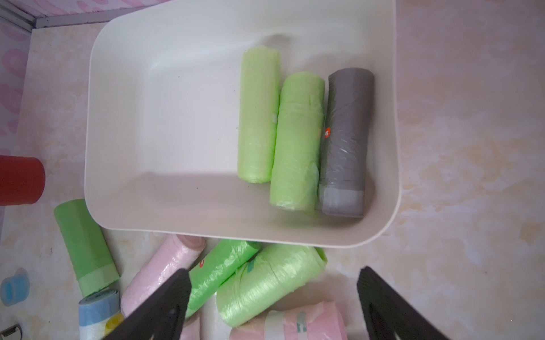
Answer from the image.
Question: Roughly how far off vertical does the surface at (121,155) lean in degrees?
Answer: 8°

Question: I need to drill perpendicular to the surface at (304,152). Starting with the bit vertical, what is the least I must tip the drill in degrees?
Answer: 11°

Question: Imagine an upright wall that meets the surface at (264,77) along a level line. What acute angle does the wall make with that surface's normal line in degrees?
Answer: 17°

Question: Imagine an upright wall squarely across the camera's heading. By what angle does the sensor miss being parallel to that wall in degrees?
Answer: 75°

